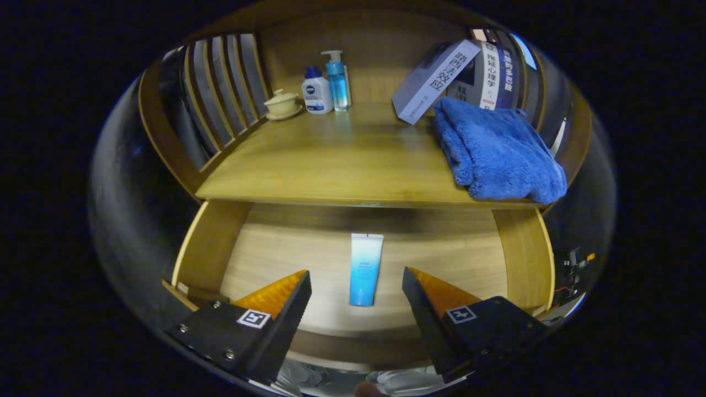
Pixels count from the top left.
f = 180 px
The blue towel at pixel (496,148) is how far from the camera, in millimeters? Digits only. 139
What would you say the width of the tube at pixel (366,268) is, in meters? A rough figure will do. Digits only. 0.04
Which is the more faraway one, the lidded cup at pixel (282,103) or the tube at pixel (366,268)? lidded cup
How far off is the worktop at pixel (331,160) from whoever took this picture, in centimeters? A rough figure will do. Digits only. 22
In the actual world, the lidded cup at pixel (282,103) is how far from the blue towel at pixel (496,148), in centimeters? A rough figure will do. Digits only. 39
